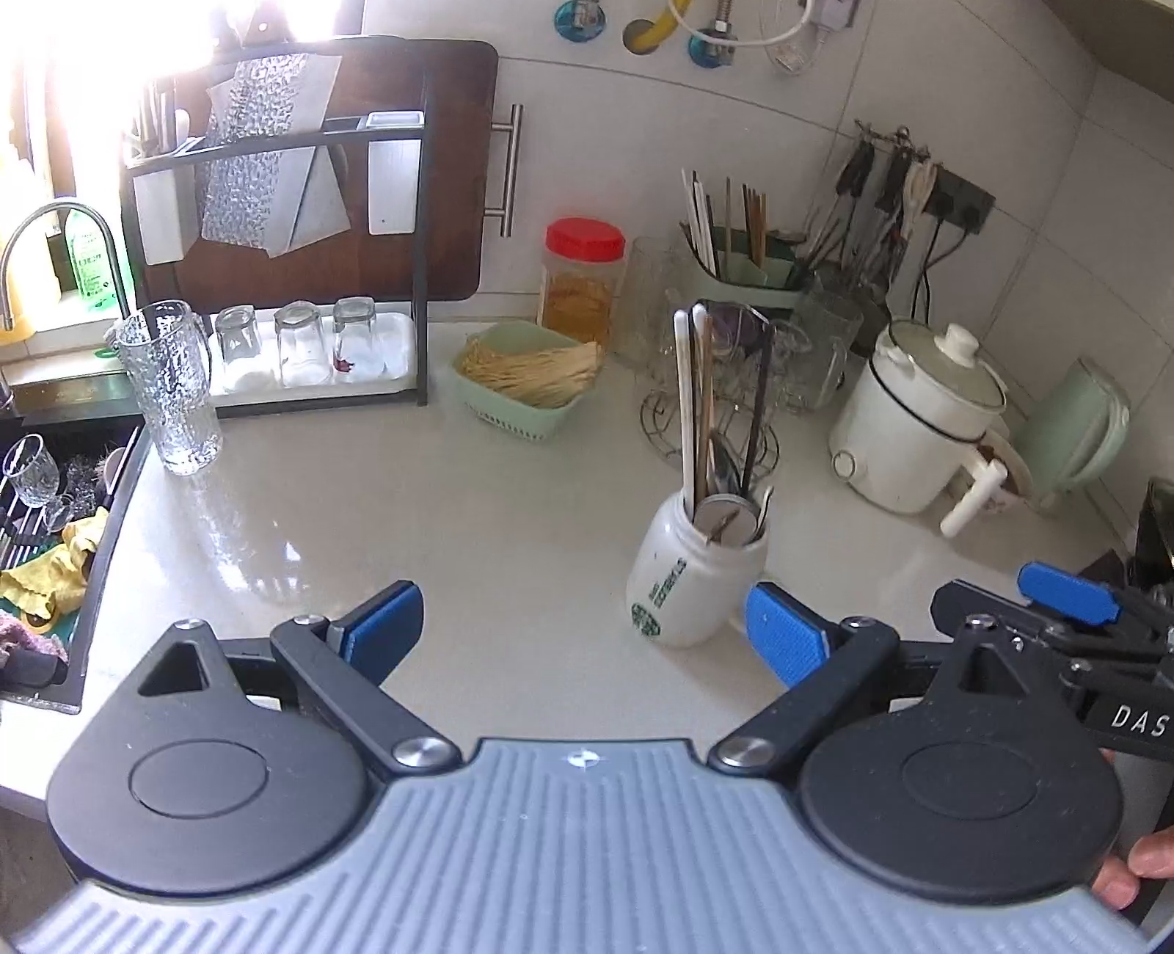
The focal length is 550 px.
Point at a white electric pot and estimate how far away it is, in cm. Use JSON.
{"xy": [923, 402], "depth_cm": 49.9}
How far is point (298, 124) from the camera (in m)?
0.35
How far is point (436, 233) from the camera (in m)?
0.55
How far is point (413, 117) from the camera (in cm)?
40.1
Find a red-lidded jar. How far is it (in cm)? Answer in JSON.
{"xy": [585, 249], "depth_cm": 58.2}
